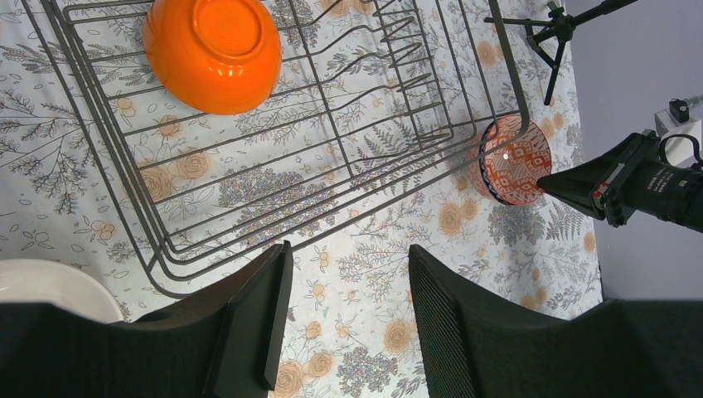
<question>Along the gripper's pointing direction, would the orange bowl at 210,37 lie beyond a 9cm advance? Write 1 for yes and 0 for no.</question>
<answer>1</answer>
<question>Forward distance along the tool axis, fingertips to the red-patterned bowl at 518,163 in centimetres? Answer in a sentence.</question>
<answer>Along the gripper's pointing direction, the red-patterned bowl at 518,163 lies ahead of the fingertips by 27.7cm.</answer>
<question>Please estimate the fingertips' distance from the white bowl at 37,281. (in centimetres) Tell me briefly.</question>
<answer>Distance from the fingertips to the white bowl at 37,281: 26.8cm.</answer>
<question>hmm, the red-patterned bowl at 518,163... left of my hand or right? Answer in a sentence.</question>
<answer>Relative to the gripper, the red-patterned bowl at 518,163 is on the right.</answer>
